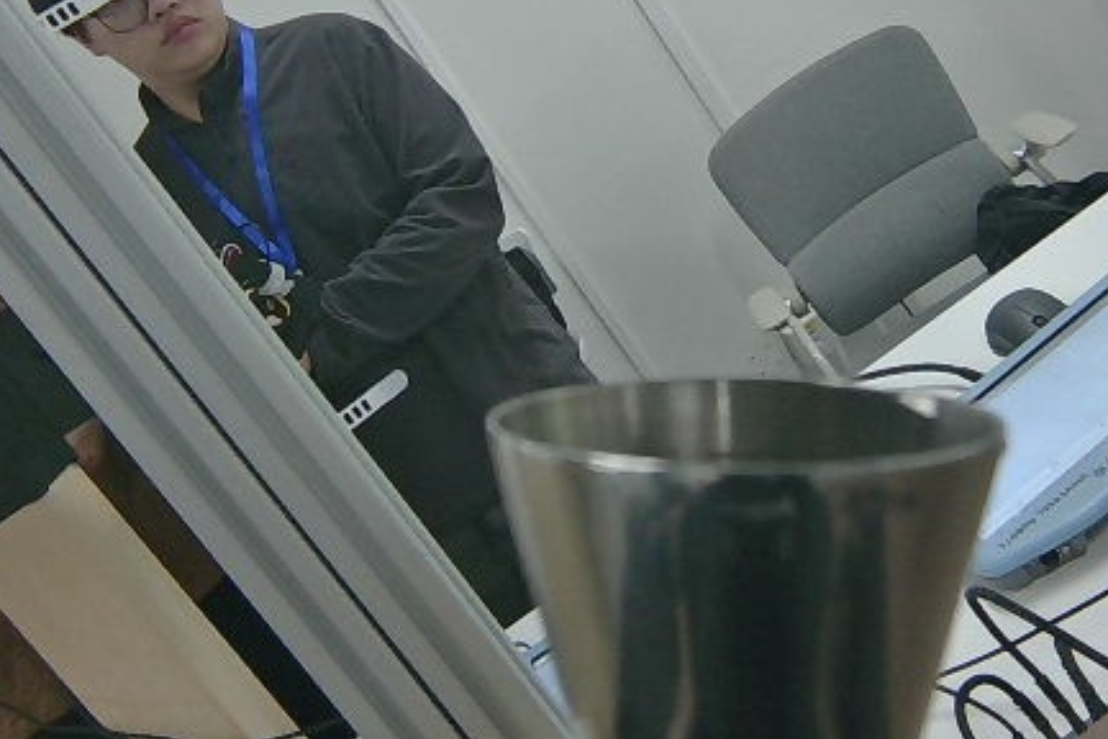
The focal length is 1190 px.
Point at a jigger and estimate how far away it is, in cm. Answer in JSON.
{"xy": [745, 550], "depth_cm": 21.5}
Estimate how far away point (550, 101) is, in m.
2.374
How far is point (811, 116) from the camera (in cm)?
206.7
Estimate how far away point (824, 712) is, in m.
0.212
